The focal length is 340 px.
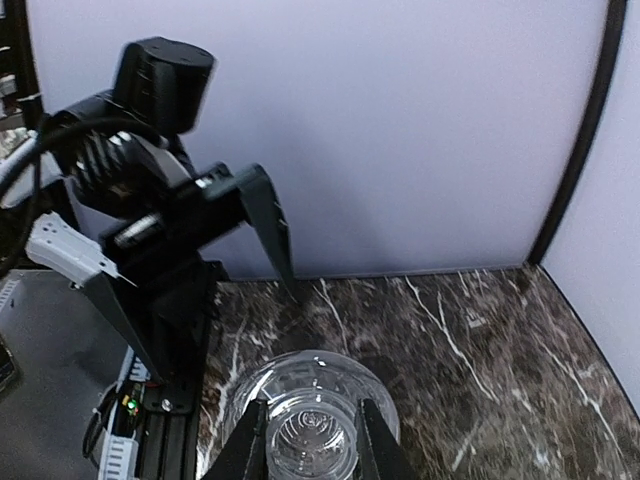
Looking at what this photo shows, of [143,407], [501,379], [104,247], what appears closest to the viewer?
[104,247]

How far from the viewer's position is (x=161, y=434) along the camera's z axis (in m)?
0.367

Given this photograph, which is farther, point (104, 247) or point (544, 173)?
point (544, 173)

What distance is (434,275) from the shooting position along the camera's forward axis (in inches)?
25.17

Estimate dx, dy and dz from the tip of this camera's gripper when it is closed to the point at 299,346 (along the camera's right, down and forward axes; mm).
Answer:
(-17, 108, 407)

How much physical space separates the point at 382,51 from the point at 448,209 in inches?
12.67

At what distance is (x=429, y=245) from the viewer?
0.664m

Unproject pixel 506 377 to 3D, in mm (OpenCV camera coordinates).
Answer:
(308, 215, 450)

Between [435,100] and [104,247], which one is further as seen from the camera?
[435,100]

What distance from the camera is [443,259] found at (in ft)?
2.272

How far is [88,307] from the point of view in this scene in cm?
51.9

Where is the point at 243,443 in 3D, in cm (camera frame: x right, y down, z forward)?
(-1.6, 4.8, 7.1)

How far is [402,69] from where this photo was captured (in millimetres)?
453

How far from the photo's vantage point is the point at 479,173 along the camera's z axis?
0.572 meters

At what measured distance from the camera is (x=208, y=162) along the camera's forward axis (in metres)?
0.516

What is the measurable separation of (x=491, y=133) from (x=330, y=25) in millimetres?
332

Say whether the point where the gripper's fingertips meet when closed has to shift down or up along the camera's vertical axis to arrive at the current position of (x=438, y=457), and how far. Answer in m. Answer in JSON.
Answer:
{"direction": "down", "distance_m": 0.226}

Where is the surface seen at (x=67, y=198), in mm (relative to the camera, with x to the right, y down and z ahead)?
(-442, -77, 512)

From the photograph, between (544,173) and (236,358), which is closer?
(236,358)

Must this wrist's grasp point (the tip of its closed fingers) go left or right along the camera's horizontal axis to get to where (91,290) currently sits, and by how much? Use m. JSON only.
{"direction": "left", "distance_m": 0.135}

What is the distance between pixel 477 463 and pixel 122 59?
0.571 m

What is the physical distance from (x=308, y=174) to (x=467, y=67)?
0.314 meters

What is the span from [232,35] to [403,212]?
415mm

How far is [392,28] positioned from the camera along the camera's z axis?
41.3 cm

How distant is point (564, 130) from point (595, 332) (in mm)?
414

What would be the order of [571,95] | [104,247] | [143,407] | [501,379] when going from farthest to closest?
[571,95] → [501,379] → [143,407] → [104,247]

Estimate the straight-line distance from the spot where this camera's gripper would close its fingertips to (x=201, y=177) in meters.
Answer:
0.161
